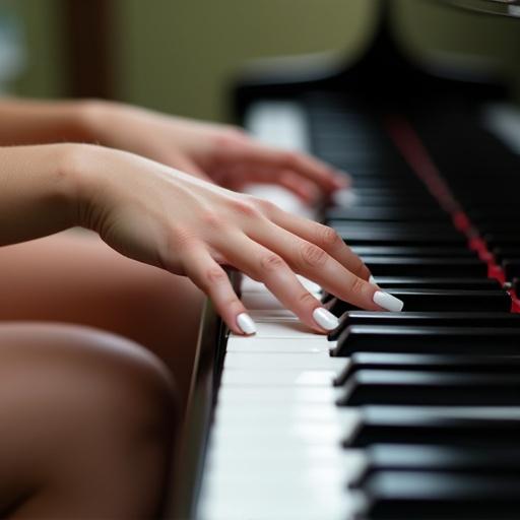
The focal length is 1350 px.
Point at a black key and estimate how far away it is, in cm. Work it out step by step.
Location: (439, 300)
Opposite edges: (329, 302), (510, 300)
Span in the image = sqrt((510 - 329)^2 + (302 - 300)^2) = 181 px
Actual span ≈ 8.9 cm
Depth = focal length * actual span / span in the image = 1350 * 8.9 / 181 = 66.4 cm
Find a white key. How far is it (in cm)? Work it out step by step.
Location: (283, 362)
Opposite edges: (224, 361), (347, 362)
Span in the image = sqrt((347 - 224)^2 + (362 - 361)^2) = 123 px
Actual span ≈ 5.6 cm
Depth = focal length * actual span / span in the image = 1350 * 5.6 / 123 = 61.5 cm
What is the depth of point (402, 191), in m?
0.88
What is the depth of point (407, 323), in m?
0.63
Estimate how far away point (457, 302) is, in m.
0.66
